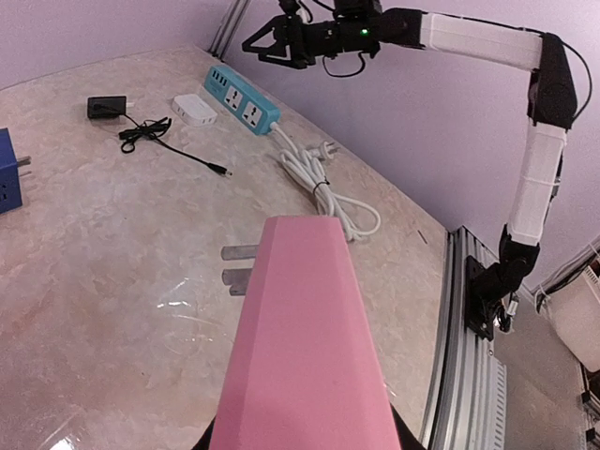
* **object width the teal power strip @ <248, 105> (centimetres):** 5.5
